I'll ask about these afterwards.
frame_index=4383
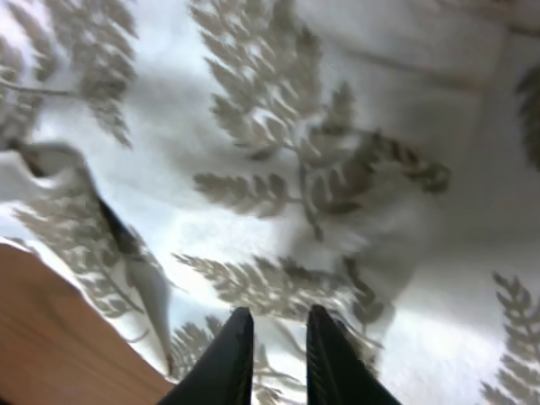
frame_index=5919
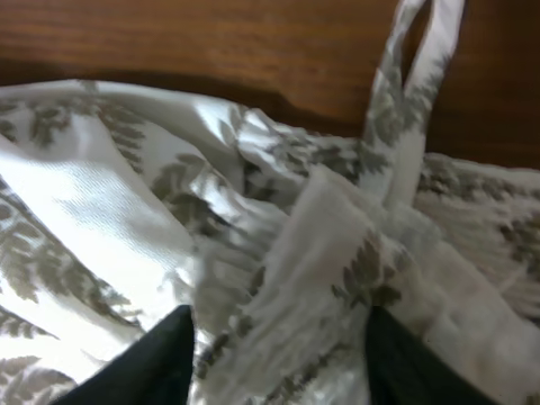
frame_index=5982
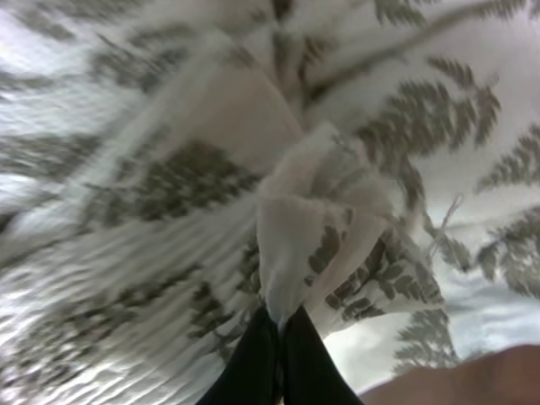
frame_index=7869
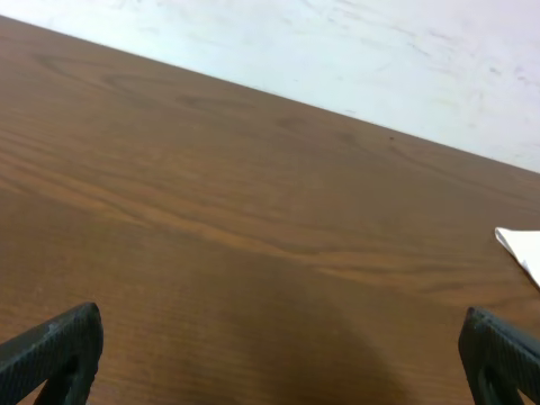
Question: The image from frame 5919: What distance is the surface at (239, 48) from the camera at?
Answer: Approx. 14.3cm.

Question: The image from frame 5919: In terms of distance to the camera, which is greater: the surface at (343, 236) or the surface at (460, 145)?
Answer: The surface at (460, 145).

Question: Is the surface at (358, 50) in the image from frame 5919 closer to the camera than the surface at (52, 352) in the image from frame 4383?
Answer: Yes.

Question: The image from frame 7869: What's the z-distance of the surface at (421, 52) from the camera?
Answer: Approx. 53.0cm.

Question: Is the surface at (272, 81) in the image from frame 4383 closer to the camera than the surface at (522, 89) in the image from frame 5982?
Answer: Yes.

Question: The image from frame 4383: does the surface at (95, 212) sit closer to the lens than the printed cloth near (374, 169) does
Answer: No.

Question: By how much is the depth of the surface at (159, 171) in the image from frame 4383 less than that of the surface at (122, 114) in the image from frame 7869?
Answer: 27.3cm.

